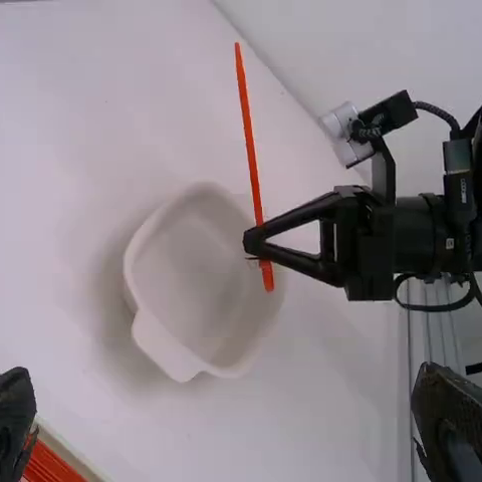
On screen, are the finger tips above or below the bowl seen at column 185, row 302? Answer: Below.
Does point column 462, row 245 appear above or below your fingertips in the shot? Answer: Above.
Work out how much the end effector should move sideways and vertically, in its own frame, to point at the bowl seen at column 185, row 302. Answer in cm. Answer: 3.5 cm left and 13.3 cm down.
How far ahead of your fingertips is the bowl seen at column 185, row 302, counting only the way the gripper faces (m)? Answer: 0.229 m.
